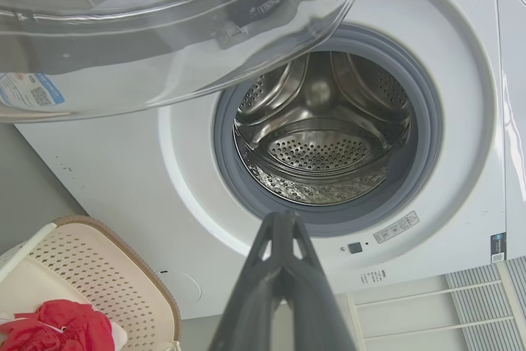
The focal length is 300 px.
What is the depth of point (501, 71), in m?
0.37
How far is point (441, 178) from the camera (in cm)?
47.4
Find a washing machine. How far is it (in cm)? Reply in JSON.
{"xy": [350, 139], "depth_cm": 84.5}
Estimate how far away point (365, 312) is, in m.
1.94
